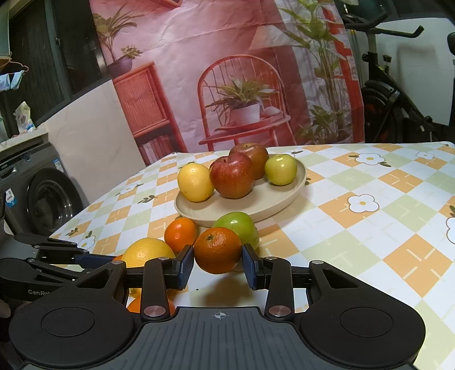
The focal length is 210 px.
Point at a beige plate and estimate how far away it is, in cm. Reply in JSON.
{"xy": [266, 199], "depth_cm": 27.8}
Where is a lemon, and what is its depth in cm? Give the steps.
Position in the image: (193, 179)
Edges: (189, 163), (200, 201)
Span in the image = sqrt((200 - 189)**2 + (201 - 163)**2) = 40 px
Actual span ~ 6.2 cm
Depth = focal length * actual span / span in the image = 210 * 6.2 / 40 = 32.5 cm
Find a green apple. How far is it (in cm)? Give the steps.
Position in the image: (239, 222)
Edges: (222, 216), (259, 237)
Span in the image = sqrt((259 - 222)**2 + (237 - 216)**2) = 43 px
Actual span ~ 3.9 cm
Depth = focal length * actual span / span in the image = 210 * 3.9 / 43 = 19.0 cm
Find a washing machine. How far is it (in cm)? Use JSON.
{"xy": [43, 199], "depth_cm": 101.5}
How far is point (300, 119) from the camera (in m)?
0.954
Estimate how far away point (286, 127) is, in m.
0.963
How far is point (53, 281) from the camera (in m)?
0.126
